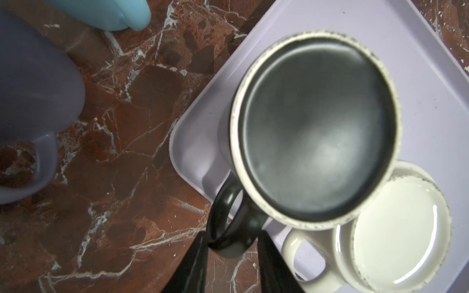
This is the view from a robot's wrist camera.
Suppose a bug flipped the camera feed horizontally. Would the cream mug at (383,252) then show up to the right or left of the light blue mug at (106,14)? left
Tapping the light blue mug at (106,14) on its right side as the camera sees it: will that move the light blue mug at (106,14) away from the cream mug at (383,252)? yes
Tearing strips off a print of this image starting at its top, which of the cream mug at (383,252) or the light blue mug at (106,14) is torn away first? the light blue mug
